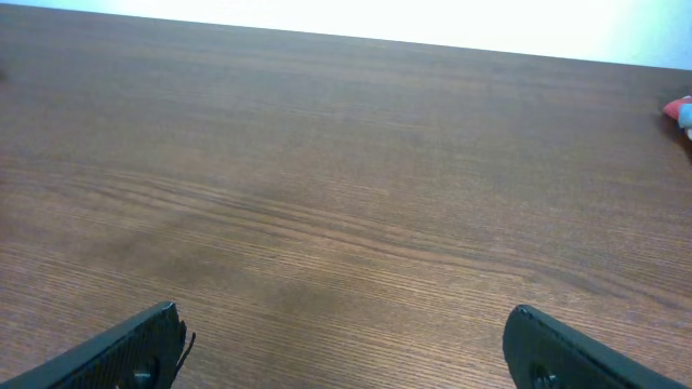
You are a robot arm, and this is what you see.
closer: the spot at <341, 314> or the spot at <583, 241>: spot at <341, 314>
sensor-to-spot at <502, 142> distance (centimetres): 38
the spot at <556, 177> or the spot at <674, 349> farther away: spot at <556, 177>
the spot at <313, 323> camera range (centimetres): 23
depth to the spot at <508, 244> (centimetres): 28
